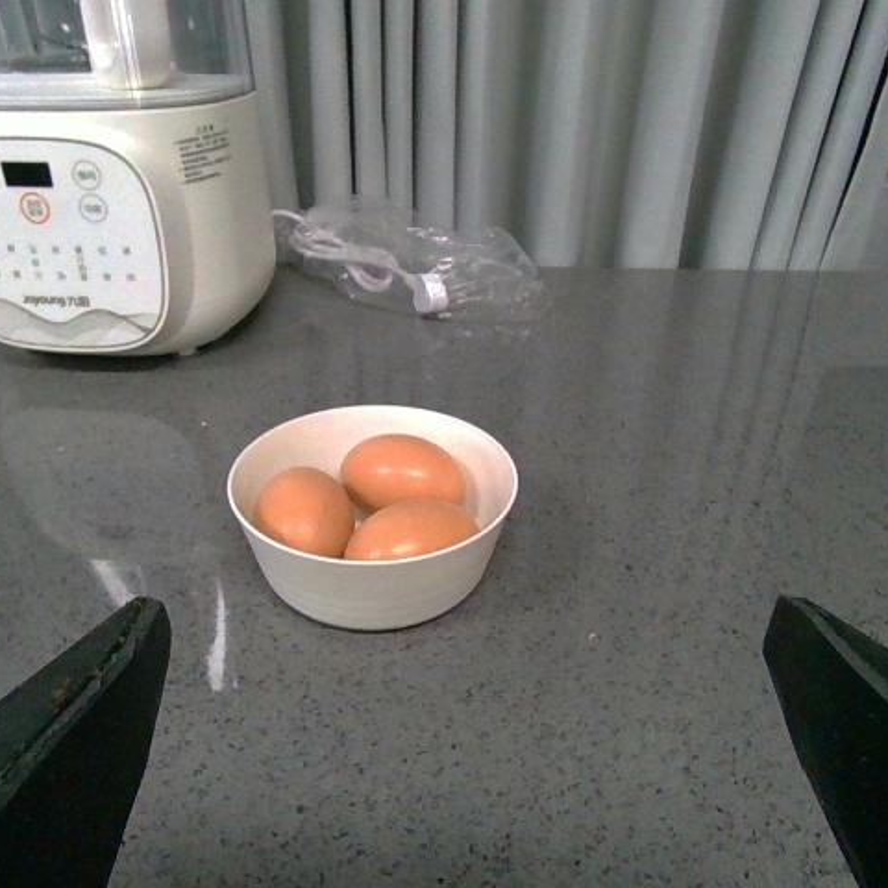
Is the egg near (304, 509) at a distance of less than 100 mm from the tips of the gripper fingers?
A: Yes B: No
B
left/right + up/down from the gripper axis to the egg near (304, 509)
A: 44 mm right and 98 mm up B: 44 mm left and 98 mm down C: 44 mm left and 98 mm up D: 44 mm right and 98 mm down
B
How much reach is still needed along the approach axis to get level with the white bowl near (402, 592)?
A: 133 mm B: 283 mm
A
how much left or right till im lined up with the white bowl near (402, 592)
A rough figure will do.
5 mm left
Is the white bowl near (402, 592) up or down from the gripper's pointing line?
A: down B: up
A
